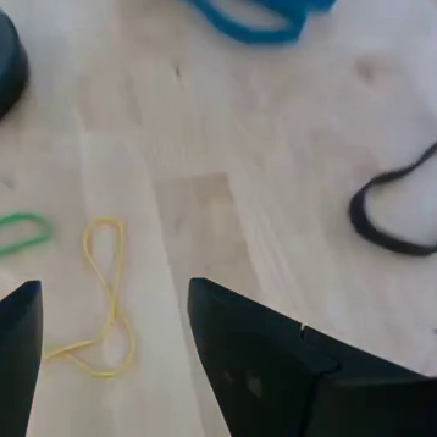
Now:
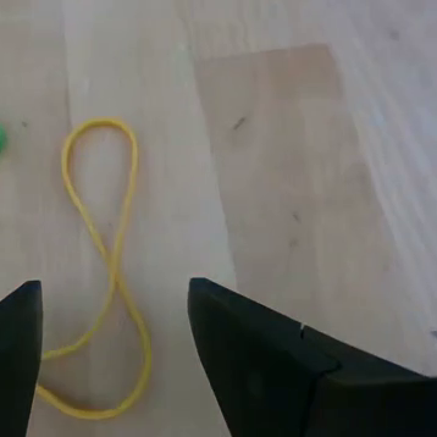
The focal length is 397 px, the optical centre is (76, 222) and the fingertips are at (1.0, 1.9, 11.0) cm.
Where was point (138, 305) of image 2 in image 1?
[129, 323]
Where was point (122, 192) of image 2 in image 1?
[116, 259]
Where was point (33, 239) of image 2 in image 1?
[70, 287]
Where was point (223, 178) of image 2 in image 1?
[170, 253]
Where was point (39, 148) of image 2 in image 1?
[70, 236]
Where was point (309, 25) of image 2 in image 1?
[216, 159]
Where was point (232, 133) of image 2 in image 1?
[175, 228]
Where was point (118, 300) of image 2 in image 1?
[117, 319]
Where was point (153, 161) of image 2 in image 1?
[132, 242]
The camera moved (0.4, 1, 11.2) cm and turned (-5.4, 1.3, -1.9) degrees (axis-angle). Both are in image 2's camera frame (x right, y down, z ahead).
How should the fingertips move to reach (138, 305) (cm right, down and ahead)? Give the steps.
Match in image 1: (129, 323)
Lens distortion: small, but there's too little parallax to triangulate reliably
Depth by eye ≈ 11.7 cm
Right of the camera = (x − centre x) × depth / focal length = (138 − 76) × 11.7 / 397 = 1.8 cm
Down from the camera = (y − centre y) × depth / focal length = (305 − 222) × 11.7 / 397 = 2.4 cm
Offset = (right, down, depth) − fingertips = (1.8, 2.4, 11.7) − (1.0, 1.9, 11.0) = (0.8, 0.5, 0.7) cm
Between the fingers? maybe
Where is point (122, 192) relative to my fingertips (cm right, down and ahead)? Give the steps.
Match in image 1: (116, 259)
Lens distortion: small
Corrected for the turn = (116, 259) rotated by (5.4, -1.3, 1.9) degrees = (106, 223)
Shift in y = 223 − 192 = 31 px
Pixels from centre = 223 − 222 = 1 px
Depth = (focal length × move down − pixels from centre × move ahead) / shift = (397 × 1 − 1 × 11.2) / 31 = (397 − 11.2) / 31 = 385.8 / 31 = 12.4 cm
Right of the camera = (x − centre x) × depth / focal length = (122 − 76) × 12.4 / 397 = 1.4 cm
Down from the camera = (y − centre y) × depth / focal length = (192 − 222) × 12.4 / 397 = -0.9 cm
Offset = (right, down, depth) − fingertips = (1.4, -0.9, 12.4) − (1.0, 1.9, 11.0) = (0.4, -2.8, 1.4) cm
Between the fingers? no
